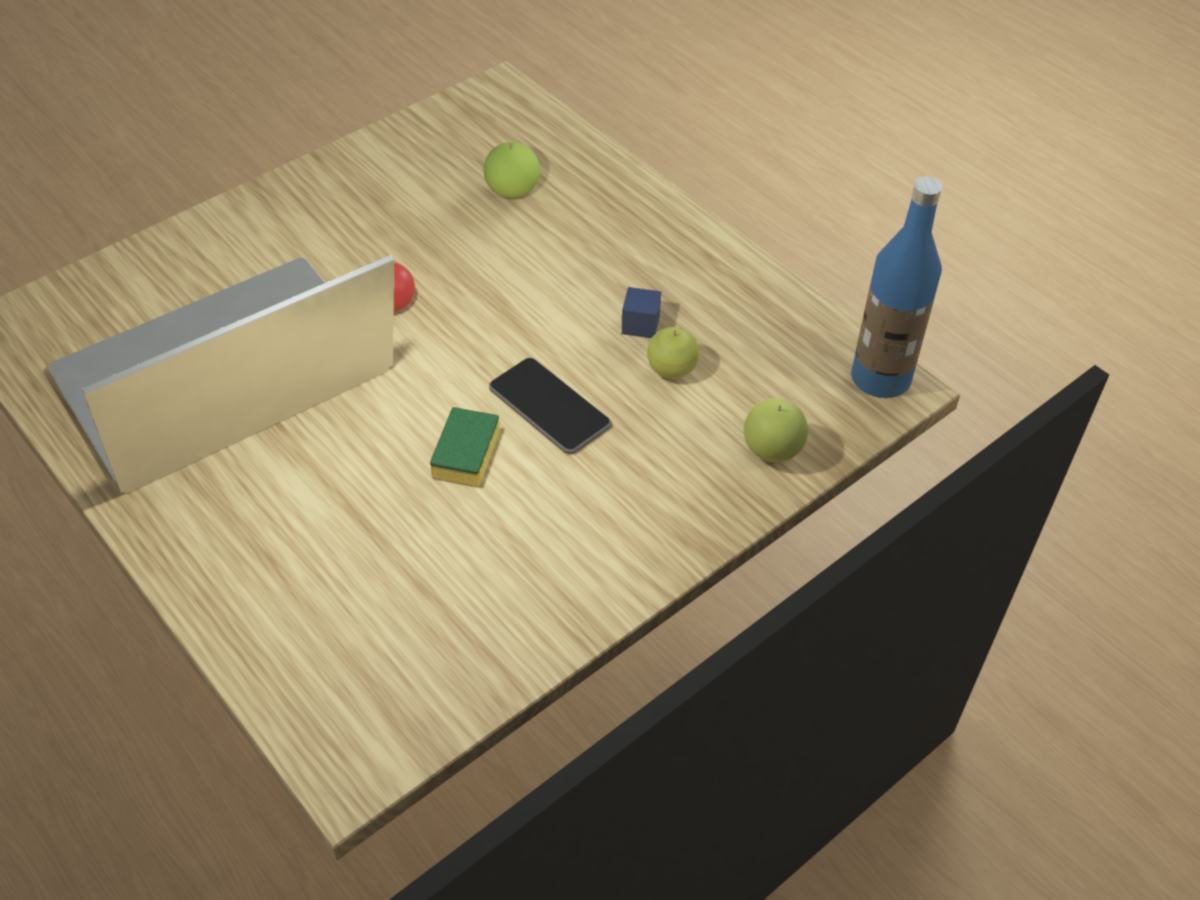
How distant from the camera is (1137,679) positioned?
2.163 meters

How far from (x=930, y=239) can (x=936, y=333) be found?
1.194 m

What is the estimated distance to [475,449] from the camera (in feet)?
5.147

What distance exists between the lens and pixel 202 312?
5.691 feet

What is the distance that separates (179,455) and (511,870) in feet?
2.178

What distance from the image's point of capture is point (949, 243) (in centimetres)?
283.2

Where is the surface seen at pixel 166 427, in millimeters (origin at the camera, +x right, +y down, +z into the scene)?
(-481, -25, 1497)

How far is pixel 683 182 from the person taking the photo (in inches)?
116.26

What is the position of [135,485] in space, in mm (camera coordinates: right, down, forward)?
(-536, 41, 1557)

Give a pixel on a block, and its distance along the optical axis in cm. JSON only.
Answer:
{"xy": [641, 312], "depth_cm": 169.6}

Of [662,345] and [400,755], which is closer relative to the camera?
[400,755]

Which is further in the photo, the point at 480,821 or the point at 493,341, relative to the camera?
the point at 480,821

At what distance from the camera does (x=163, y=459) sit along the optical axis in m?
1.547

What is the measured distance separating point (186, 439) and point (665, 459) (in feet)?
1.815

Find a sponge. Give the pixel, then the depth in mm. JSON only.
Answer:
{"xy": [465, 446], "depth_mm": 1572}

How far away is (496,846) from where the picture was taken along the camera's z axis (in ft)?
3.689

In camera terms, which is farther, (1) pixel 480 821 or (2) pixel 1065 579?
(2) pixel 1065 579

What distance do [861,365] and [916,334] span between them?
8.8cm

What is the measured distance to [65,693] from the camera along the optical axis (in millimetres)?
2131
